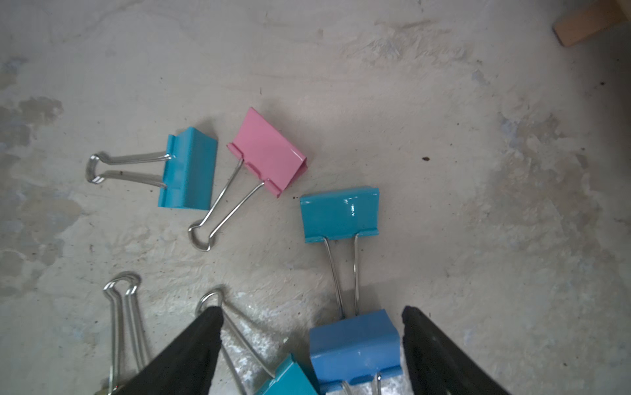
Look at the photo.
Along where the gripper points, the separation between its tips and the teal clip @ (339,214) is 6.4 cm.
For the fingers to line up with the teal clip @ (339,214), the hand should shift 1.7 cm right.
Looking through the camera, the blue clip @ (353,342) is about 12.7 cm away.
In the end effector frame, the vertical misalignment between the approach axis and the teal clip @ (339,214) is 1.2 cm up.
Laterally, the blue clip @ (353,342) lies away from the gripper tips by 2.3 cm right.
